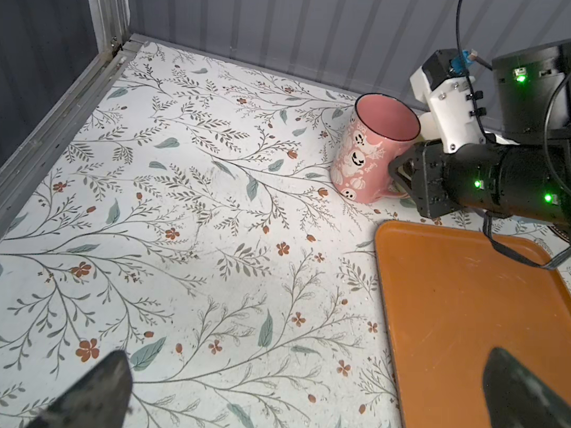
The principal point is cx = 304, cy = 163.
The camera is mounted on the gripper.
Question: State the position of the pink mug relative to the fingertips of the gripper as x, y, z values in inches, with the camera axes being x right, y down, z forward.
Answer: (3.0, -3.0, 12.9)

